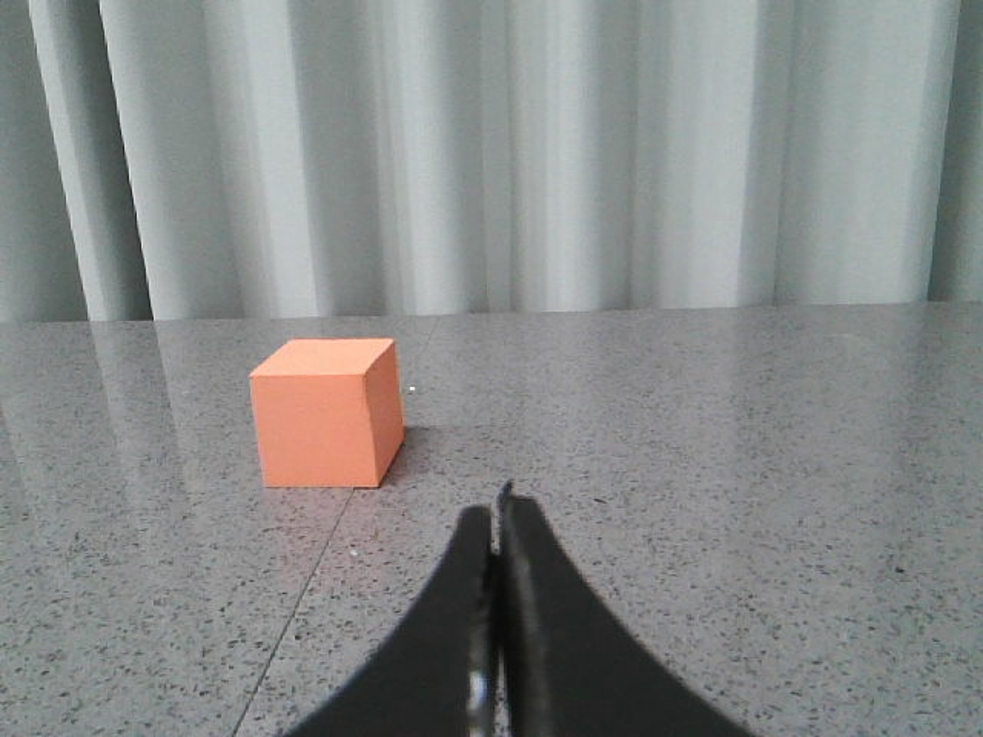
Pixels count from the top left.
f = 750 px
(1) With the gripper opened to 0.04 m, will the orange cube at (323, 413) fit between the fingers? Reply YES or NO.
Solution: NO
